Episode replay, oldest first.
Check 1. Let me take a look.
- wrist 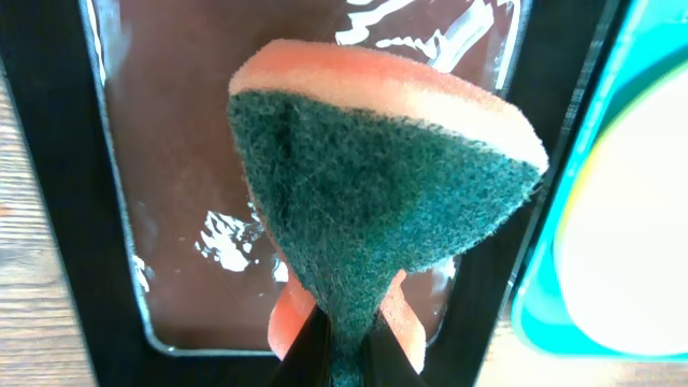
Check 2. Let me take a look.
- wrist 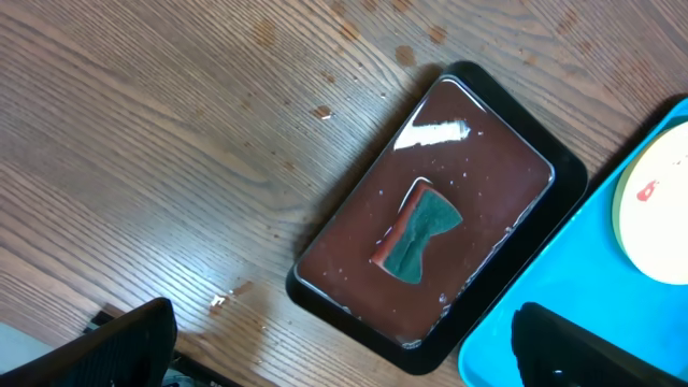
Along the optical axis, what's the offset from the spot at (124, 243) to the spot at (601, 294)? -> About 77 mm
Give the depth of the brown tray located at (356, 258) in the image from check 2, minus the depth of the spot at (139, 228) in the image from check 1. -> 189 mm
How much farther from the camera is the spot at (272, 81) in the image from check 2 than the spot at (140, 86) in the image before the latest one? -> 175 mm
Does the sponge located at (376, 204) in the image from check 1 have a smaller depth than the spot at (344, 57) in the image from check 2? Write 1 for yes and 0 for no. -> 1
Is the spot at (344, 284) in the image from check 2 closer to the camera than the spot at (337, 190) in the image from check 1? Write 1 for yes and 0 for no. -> 0
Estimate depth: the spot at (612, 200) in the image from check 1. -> About 181 mm
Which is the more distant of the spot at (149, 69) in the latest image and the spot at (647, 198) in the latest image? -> The spot at (647, 198) in the latest image
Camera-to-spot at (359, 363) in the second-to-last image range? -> About 74 mm
